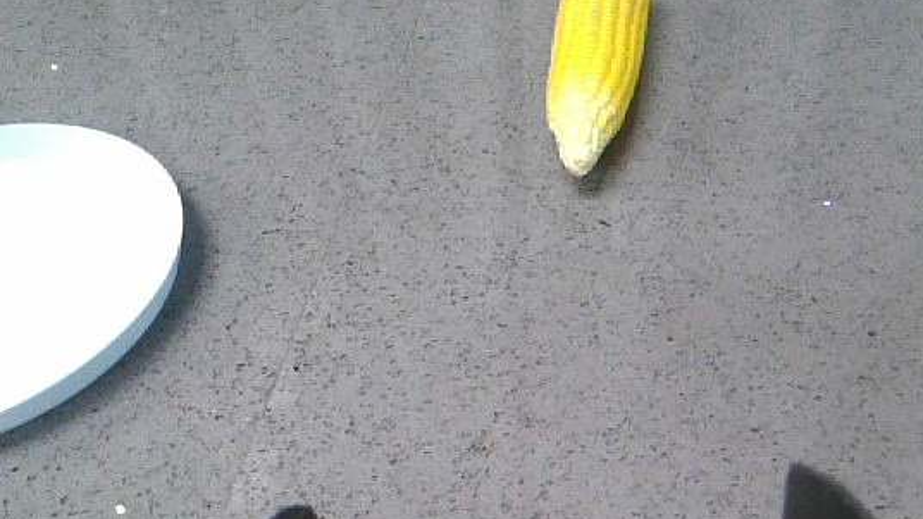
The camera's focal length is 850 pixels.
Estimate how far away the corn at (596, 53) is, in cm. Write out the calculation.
Actual size ≈ 4.4 cm
Edge pixels: (554, 47), (640, 61)
Size in the image = sqrt((640 - 554)^2 + (61 - 47)^2) = 87 px
Depth = focal length * actual size / size in the image = 850 * 4.4 / 87 = 43.0 cm
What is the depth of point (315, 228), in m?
0.390
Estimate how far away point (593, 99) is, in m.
0.398
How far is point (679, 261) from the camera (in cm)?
37.7
